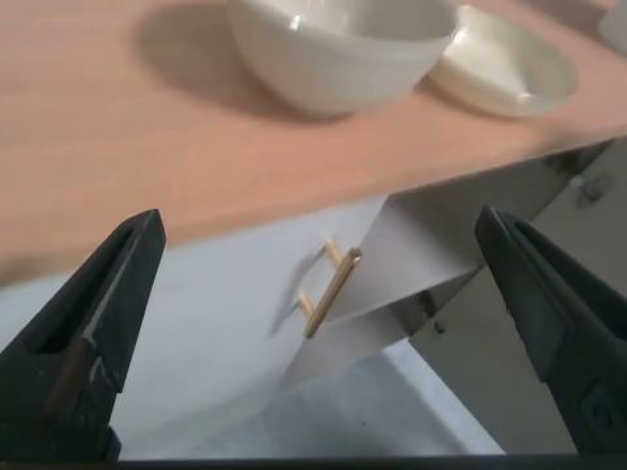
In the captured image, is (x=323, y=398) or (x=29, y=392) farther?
(x=323, y=398)

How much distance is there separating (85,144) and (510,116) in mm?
302

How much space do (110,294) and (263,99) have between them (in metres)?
0.205

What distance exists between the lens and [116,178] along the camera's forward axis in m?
0.191

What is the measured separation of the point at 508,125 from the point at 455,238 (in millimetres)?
458

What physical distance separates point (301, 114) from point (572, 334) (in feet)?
0.703

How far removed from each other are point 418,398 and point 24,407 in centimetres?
106.7

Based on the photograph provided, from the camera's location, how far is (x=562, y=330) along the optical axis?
0.090 m

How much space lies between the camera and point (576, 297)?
0.300ft

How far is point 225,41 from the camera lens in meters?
0.306

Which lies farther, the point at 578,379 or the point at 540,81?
the point at 540,81

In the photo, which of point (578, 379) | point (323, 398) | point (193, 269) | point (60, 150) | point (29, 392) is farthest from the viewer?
point (323, 398)

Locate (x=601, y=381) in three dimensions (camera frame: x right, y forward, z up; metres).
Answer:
(0.052, 0.078, -0.027)

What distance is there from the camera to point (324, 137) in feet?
0.848

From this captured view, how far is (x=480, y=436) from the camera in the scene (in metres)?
1.014

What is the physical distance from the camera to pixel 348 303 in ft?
2.084

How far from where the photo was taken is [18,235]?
0.519ft

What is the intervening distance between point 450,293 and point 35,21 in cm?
74.1

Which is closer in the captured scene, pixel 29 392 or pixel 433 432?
pixel 29 392

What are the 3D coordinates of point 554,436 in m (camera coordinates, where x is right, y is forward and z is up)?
(0.413, 0.737, -0.347)

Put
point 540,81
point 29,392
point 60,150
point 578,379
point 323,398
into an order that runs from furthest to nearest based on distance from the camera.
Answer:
point 323,398 > point 540,81 > point 60,150 > point 578,379 > point 29,392

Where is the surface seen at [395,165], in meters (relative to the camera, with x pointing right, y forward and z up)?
(0.049, 0.259, 0.042)

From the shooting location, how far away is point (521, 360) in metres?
0.734
